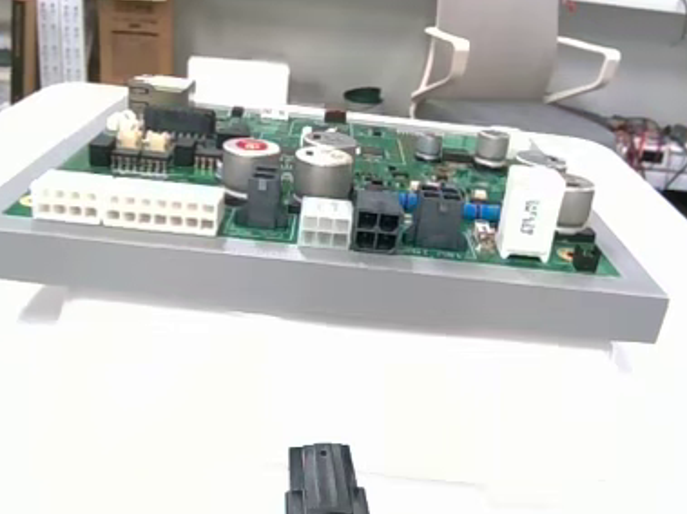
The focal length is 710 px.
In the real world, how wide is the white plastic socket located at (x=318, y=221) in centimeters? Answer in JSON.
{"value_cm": 1.4}

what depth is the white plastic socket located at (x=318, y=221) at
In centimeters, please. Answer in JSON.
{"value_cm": 19.3}

